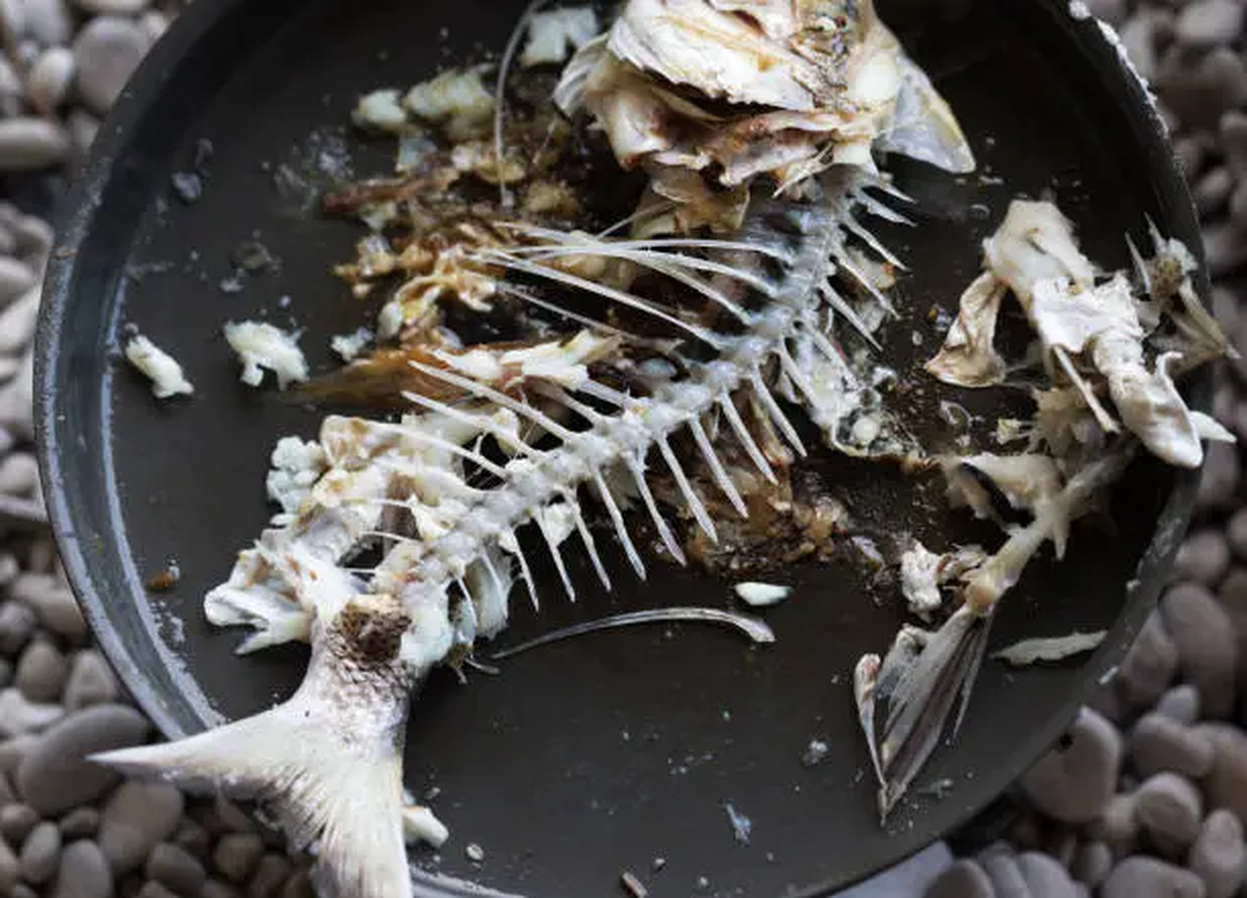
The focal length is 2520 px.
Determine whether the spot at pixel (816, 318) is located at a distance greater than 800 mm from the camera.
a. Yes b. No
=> b
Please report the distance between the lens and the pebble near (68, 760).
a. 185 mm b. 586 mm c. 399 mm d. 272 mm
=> b
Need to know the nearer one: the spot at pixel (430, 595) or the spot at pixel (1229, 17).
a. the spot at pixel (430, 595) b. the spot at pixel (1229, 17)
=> a
